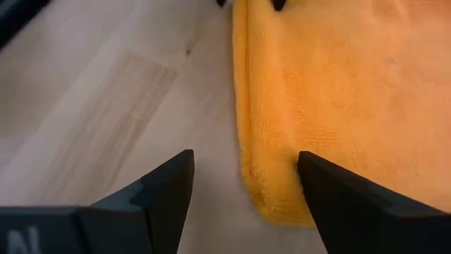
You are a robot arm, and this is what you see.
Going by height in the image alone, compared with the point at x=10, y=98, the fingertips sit lower.
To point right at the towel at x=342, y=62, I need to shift 61 mm to the right and 44 mm up.
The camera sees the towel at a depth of 142 mm.
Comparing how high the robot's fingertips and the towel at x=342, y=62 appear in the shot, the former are lower.
